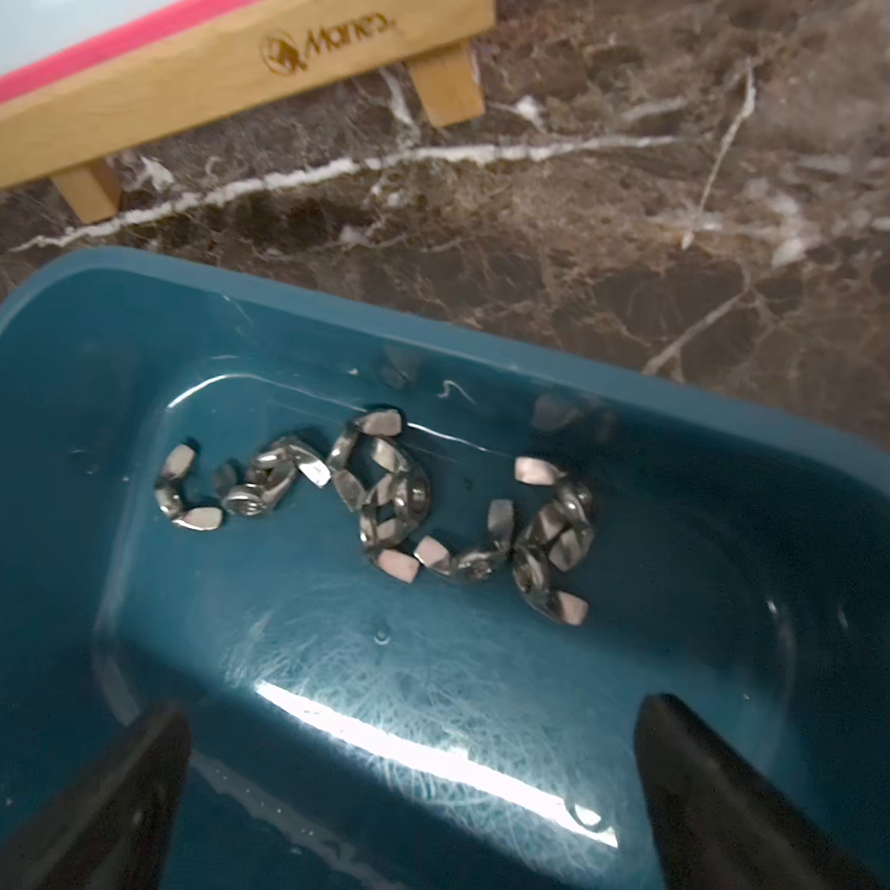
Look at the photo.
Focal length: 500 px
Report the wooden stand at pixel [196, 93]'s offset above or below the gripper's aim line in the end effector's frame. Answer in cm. 10.9 cm up
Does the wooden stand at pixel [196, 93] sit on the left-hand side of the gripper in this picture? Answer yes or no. yes
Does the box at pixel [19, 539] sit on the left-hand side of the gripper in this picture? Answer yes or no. yes
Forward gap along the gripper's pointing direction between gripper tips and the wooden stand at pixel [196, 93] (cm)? 10.8 cm
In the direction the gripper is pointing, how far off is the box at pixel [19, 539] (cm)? 6.9 cm
